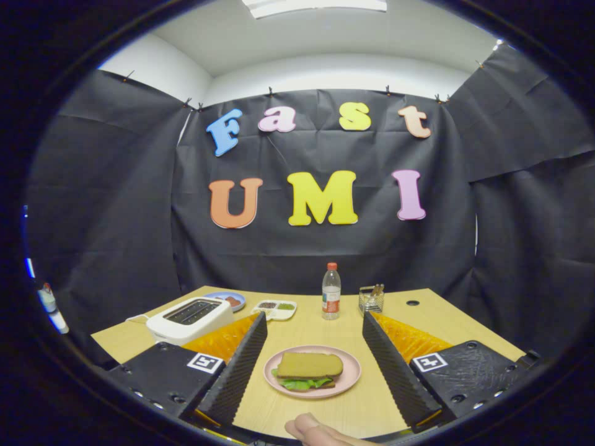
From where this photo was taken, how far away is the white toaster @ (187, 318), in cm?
31.5 cm from the camera.
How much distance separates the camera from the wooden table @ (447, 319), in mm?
The camera is 445 mm from the wooden table @ (447, 319).
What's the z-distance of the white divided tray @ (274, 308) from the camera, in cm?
Looks like 70.1 cm.
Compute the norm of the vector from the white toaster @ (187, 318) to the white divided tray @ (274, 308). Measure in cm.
Best guess: 43.9 cm.
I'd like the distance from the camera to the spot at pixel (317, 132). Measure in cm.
The depth is 105.5 cm.
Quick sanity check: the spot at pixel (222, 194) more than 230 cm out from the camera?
nope
